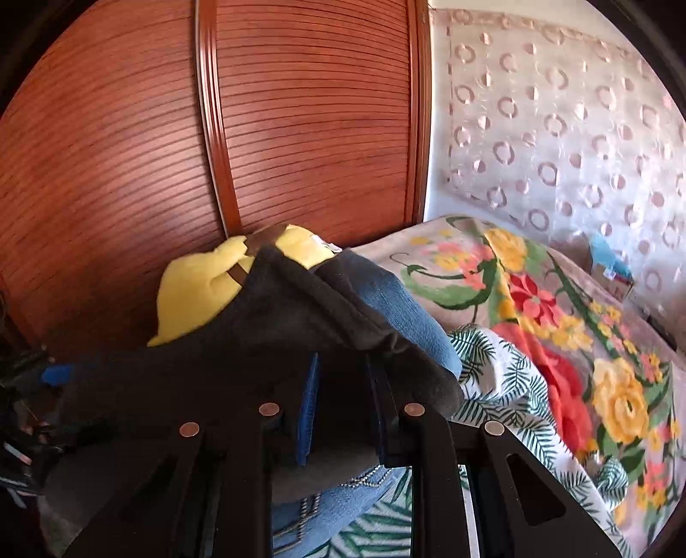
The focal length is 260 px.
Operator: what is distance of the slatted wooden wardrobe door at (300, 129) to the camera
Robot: 0.590 m
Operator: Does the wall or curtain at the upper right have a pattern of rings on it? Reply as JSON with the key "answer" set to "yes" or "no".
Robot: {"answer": "yes"}
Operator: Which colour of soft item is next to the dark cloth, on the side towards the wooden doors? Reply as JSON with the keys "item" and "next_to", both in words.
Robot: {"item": "yellow soft item", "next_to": "dark cloth"}
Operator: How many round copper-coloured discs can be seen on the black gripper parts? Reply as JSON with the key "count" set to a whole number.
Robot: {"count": 4}
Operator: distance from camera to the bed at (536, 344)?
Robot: 0.527 m
